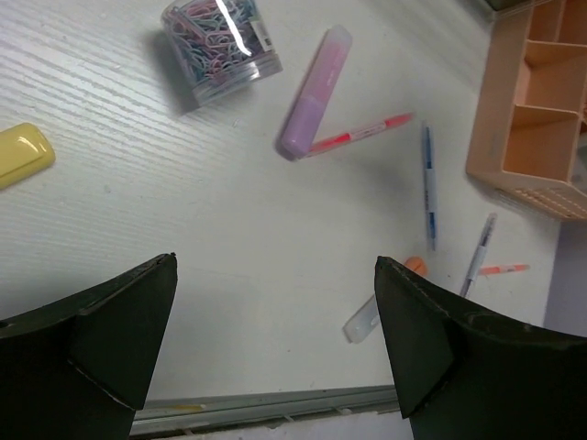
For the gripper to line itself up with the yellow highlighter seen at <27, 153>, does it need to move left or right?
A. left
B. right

A. left

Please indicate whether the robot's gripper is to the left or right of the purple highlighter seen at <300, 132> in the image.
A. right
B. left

B. left

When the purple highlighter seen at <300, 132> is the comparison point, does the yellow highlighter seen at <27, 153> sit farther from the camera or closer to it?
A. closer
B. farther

A. closer

